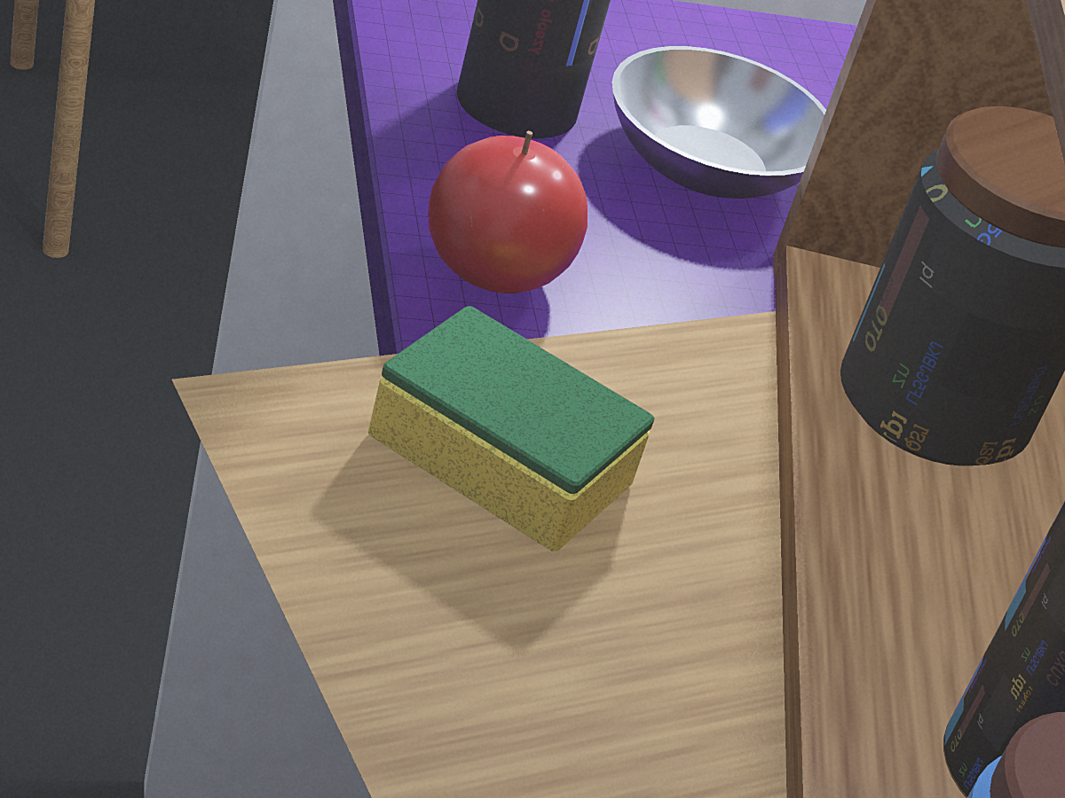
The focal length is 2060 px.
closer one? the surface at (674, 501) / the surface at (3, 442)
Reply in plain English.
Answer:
Between the surface at (674, 501) and the surface at (3, 442), the one closer to the camera is the surface at (674, 501).
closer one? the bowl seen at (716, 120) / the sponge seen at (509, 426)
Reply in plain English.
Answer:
Between the bowl seen at (716, 120) and the sponge seen at (509, 426), the one closer to the camera is the sponge.
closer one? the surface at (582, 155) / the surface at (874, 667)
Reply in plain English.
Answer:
Between the surface at (582, 155) and the surface at (874, 667), the one closer to the camera is the surface at (874, 667).
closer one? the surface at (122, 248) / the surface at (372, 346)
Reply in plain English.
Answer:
Between the surface at (122, 248) and the surface at (372, 346), the one closer to the camera is the surface at (372, 346).
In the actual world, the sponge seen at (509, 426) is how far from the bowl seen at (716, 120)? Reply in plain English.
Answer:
As the crow flies, the sponge seen at (509, 426) to the bowl seen at (716, 120) is 31.9 centimetres.
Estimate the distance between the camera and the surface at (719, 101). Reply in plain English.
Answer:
The estimated depth of the surface at (719, 101) from the camera is 101.8 centimetres.
